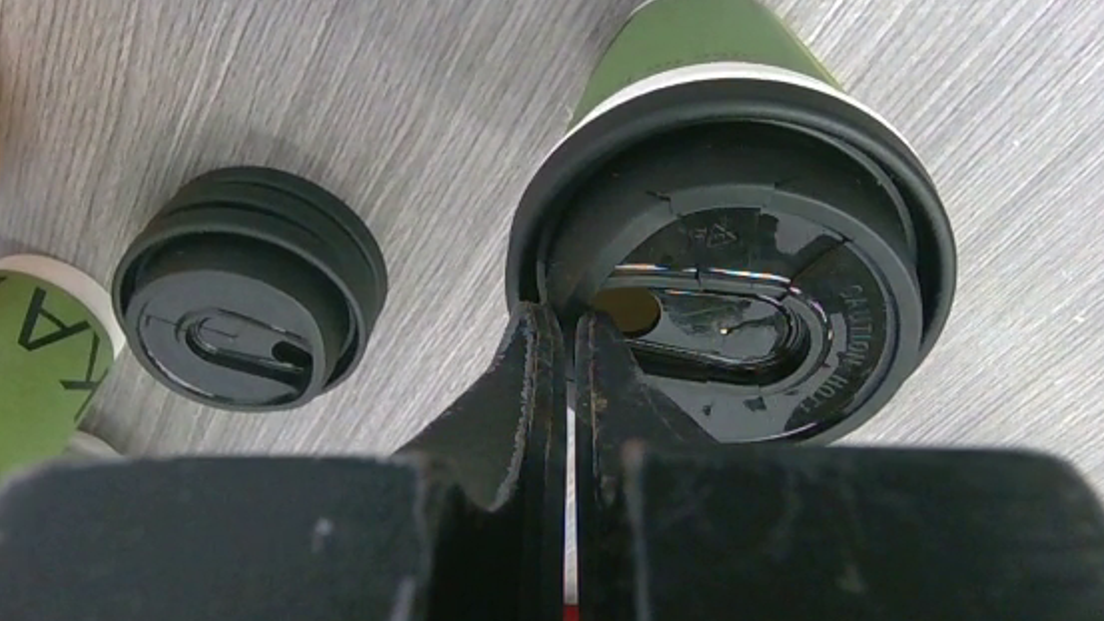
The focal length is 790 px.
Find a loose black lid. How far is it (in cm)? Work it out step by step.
Pixel: (250, 286)
Edges: (135, 240), (366, 339)
Size in pixels = √((366 - 135)² + (339 - 240)²) = 251 px
Actual size ≈ 8.3 cm
Depth = focal length × actual size / size in pixels = 790 × 8.3 / 251 = 26.1 cm
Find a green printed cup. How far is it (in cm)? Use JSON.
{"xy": [4, 338], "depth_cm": 27.3}
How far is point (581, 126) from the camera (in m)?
0.145
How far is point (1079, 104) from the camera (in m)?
0.251
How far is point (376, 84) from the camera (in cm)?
26.4
